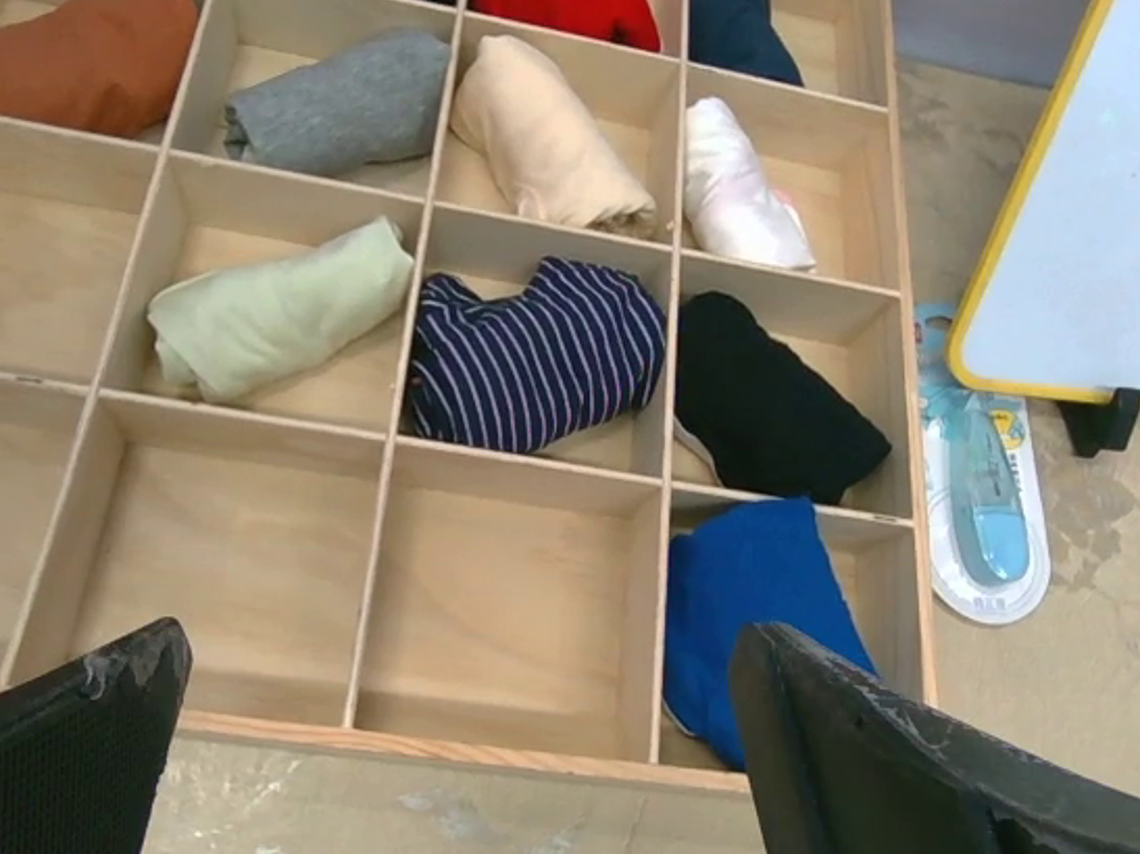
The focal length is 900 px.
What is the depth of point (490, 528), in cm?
38.1
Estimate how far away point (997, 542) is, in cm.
40.6
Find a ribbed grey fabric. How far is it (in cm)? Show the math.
Location: (342, 113)
Opposite edges: (225, 136), (442, 85)
Apparent size = sqrt((442 - 225)^2 + (136 - 85)^2) = 223 px
Physical size ≈ 9.8 cm
Distance from the camera = focal length * physical size / apparent size = 900 * 9.8 / 223 = 39.6 cm
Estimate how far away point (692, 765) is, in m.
0.359
